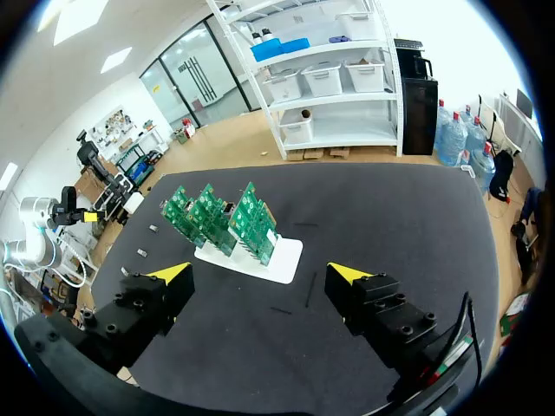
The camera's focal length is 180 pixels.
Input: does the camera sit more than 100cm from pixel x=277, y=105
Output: yep
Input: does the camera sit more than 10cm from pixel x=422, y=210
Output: yep
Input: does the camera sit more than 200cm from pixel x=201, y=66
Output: yep
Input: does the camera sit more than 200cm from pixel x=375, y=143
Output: nope
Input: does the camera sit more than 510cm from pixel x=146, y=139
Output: nope
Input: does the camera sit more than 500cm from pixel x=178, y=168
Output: nope
